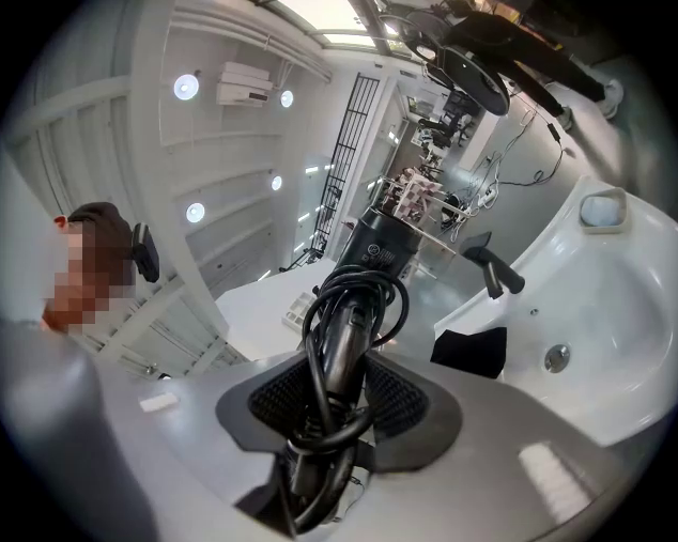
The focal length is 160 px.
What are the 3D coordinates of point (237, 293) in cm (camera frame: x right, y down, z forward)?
(-272.4, 60.4, 392.1)

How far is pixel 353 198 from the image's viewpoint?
244.20 inches

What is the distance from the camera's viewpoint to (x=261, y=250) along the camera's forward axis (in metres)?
7.878

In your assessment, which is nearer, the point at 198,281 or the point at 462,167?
the point at 198,281

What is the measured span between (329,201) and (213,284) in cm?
622.5

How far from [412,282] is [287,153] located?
22.827 ft

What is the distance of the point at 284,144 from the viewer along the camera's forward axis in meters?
5.499

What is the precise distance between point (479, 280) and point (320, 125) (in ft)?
23.178

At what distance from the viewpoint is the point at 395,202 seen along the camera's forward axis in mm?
3698

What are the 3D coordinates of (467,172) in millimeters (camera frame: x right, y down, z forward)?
(2015, -1544, 1900)

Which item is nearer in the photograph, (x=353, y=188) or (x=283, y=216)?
(x=353, y=188)

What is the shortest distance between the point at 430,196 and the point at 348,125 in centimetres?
542.3

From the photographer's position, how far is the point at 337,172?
19.841ft

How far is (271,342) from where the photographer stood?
321.9 cm

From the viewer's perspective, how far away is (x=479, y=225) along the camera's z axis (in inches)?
47.95

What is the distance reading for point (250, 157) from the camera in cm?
479.4

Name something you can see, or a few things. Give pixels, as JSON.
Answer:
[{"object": "sink", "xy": [605, 350]}, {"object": "drain", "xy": [556, 359]}, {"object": "soap dish", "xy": [603, 211]}, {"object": "dark faucet", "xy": [491, 272]}, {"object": "hair dryer", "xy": [371, 256]}]

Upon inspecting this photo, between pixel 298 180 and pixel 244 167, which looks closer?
pixel 244 167
